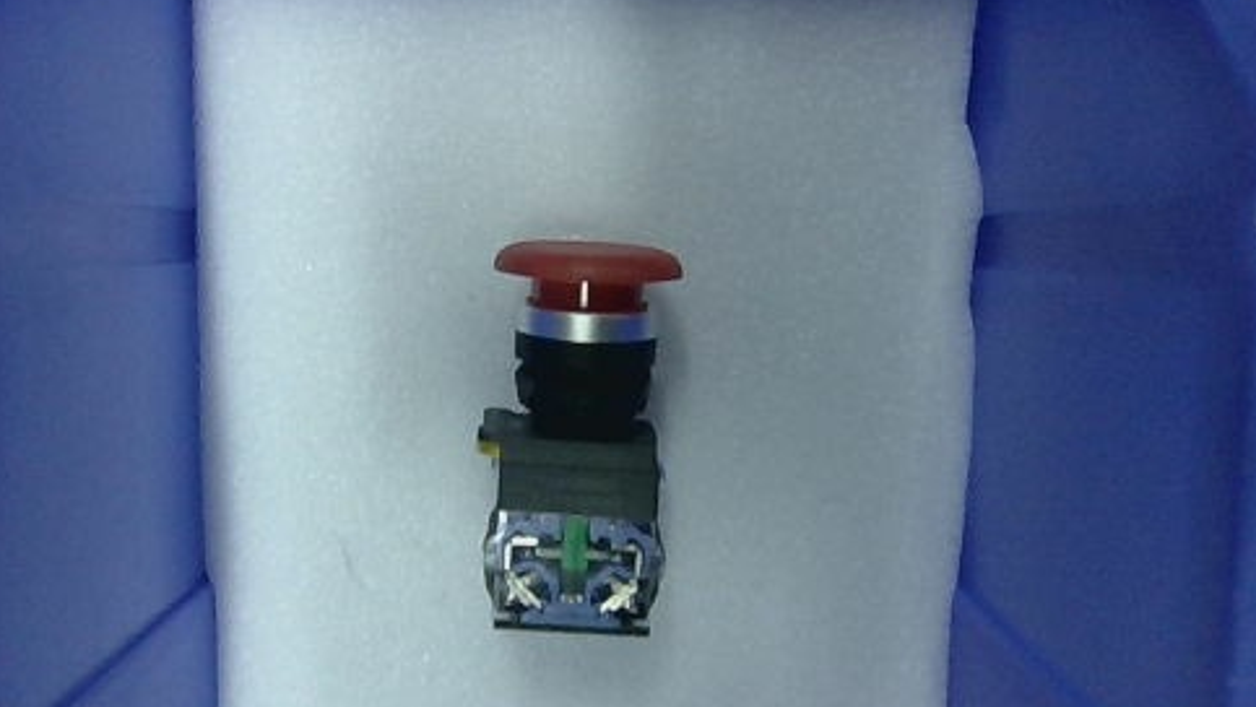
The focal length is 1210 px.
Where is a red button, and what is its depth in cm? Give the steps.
Pixel: (586, 276)
Endpoints: (505, 272), (658, 281)
Span in pixels = sqrt((658 - 505)^2 + (281 - 272)^2) = 153 px
Physical span ≈ 3.0 cm
Depth = focal length * physical span / span in pixels = 1210 * 3.0 / 153 = 23.7 cm
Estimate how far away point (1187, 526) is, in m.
0.175
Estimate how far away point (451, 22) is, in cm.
26.1
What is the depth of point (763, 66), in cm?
26.1
